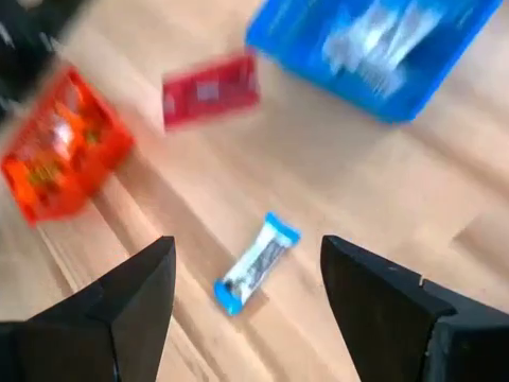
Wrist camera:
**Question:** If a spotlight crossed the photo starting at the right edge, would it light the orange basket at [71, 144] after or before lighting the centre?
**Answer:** After

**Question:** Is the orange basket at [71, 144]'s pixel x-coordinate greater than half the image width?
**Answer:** No

